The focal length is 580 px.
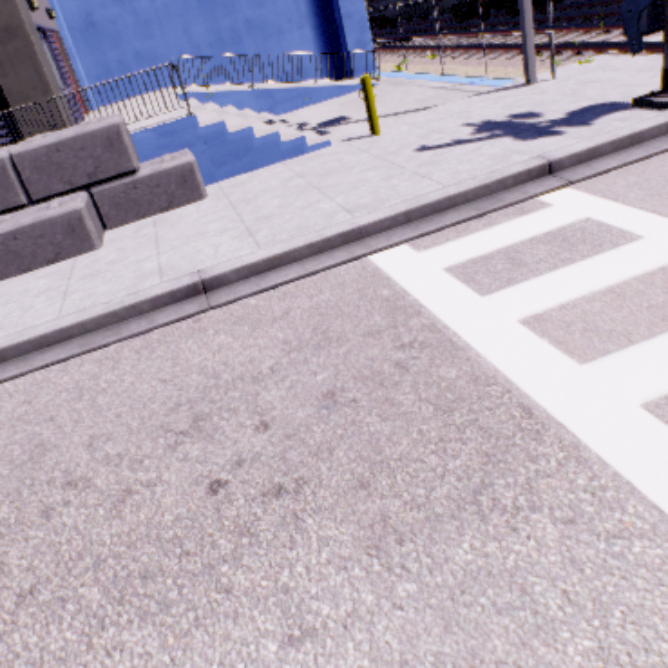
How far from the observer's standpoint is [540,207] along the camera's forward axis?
7.45 metres

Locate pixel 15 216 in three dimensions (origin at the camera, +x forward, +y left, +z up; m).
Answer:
(9.16, 5.37, 1.99)

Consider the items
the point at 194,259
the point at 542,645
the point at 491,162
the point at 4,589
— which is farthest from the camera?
the point at 491,162

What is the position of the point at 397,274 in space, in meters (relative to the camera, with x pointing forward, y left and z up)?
(6.73, -0.70, 0.72)

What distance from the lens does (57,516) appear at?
446 cm

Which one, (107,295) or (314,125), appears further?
(314,125)

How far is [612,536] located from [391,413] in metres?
1.71

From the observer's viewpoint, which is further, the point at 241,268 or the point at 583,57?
the point at 583,57

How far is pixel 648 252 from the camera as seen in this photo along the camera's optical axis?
5.94 m

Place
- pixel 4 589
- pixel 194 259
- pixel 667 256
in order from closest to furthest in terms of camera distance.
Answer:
pixel 4 589 → pixel 667 256 → pixel 194 259

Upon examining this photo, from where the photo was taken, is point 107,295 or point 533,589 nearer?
point 533,589

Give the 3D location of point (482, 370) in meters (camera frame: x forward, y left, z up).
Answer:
(4.92, -1.19, -0.27)

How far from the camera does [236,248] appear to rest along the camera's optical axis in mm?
7853

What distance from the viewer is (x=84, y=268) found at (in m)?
8.61

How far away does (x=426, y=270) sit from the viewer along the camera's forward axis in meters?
6.65

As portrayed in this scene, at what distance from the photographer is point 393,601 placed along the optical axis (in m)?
3.37

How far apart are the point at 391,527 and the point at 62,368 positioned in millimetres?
4532

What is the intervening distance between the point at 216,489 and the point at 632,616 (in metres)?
2.65

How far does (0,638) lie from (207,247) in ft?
18.2

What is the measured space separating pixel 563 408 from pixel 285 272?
393 centimetres

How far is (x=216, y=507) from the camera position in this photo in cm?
421

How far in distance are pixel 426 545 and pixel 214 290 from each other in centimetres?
459

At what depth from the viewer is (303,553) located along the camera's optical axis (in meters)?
3.75
